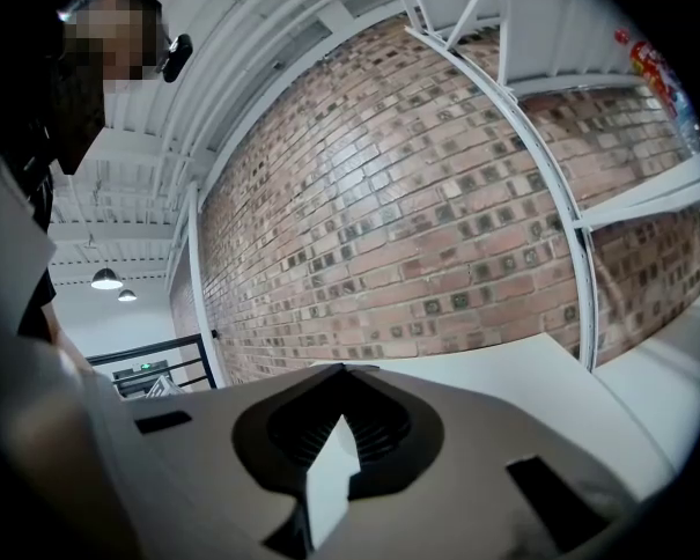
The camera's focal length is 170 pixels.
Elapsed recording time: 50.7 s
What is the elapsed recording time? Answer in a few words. 50.7 seconds
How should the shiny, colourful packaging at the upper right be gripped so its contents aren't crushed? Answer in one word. Gently
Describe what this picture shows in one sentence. A tilted, wide-angle view of an indoor space with a large brick wall, white metal framing, hanging lamps, and a grey and black device in the foreground, with part of a person at the left.
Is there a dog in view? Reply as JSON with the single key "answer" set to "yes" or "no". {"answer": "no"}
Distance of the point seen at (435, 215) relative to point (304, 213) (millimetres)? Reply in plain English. About 516 millimetres.
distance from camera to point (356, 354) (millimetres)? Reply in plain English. Somewhere near 627 millimetres.
